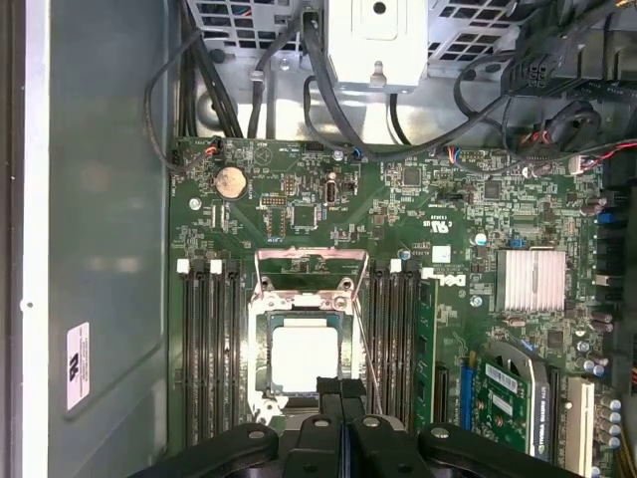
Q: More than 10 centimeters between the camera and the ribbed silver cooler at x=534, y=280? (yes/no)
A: yes
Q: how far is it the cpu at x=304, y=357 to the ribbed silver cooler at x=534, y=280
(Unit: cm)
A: Looks like 16.9 centimeters.
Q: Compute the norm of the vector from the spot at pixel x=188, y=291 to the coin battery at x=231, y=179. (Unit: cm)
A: About 7.9 centimeters.
